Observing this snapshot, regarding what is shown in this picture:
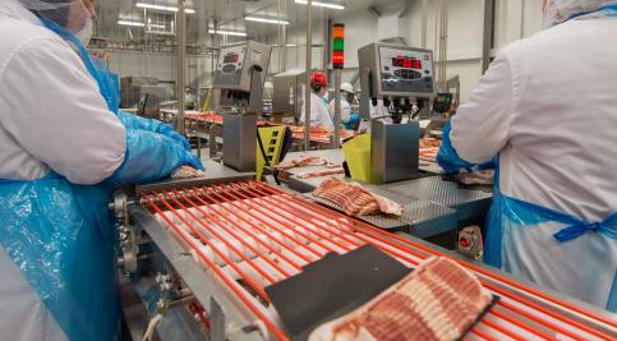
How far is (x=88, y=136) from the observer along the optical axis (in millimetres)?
1246

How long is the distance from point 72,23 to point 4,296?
877mm

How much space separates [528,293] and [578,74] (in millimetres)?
688

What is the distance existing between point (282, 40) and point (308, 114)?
201 centimetres

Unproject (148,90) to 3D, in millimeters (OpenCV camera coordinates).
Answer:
(-3142, -1608, 8701)

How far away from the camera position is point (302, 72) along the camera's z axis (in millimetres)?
4646

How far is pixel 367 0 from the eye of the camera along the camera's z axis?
1219 cm

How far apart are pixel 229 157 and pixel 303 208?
78 centimetres

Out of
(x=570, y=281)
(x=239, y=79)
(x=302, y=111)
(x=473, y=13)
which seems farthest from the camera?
(x=473, y=13)

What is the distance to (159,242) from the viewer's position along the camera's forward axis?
3.70 ft

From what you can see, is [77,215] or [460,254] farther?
[77,215]

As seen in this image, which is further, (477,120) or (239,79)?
(239,79)

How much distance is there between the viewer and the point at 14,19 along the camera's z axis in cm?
131

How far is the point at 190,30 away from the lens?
1650 cm

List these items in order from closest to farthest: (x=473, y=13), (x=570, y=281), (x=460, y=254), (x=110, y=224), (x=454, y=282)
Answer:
1. (x=454, y=282)
2. (x=460, y=254)
3. (x=570, y=281)
4. (x=110, y=224)
5. (x=473, y=13)

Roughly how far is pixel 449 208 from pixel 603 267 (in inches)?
18.5

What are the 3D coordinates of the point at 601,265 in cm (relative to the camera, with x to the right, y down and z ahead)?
(84, 27, 120)

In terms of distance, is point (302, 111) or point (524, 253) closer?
point (524, 253)

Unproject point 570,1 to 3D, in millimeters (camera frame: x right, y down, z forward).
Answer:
(823, -530, 1277)

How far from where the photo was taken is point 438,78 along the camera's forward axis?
3.93 meters

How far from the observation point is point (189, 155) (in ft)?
5.82

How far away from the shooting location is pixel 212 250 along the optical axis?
104 centimetres

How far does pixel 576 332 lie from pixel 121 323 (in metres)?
1.66
